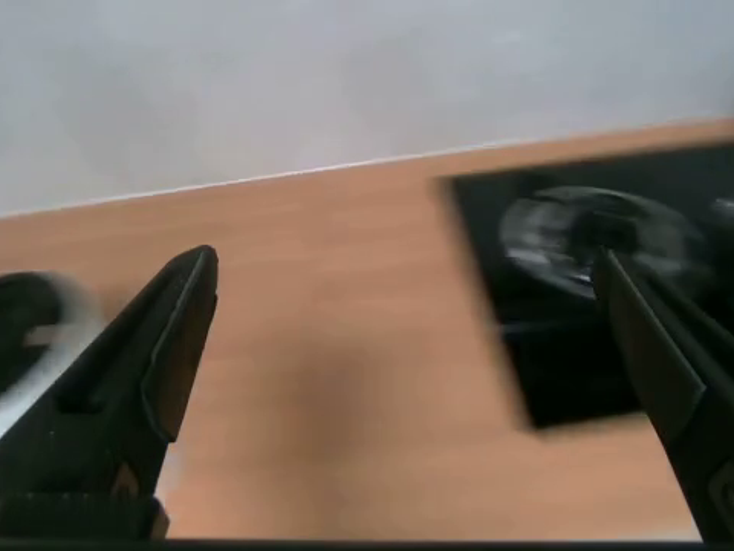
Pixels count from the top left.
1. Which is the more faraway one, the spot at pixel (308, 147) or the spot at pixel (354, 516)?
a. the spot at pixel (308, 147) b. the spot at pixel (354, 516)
a.
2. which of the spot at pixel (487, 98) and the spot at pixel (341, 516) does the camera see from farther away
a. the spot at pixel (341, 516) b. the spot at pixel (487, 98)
b.
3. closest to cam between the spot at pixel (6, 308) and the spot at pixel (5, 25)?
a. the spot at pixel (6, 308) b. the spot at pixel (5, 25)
a.
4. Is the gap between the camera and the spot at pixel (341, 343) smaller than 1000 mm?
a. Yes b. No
a.
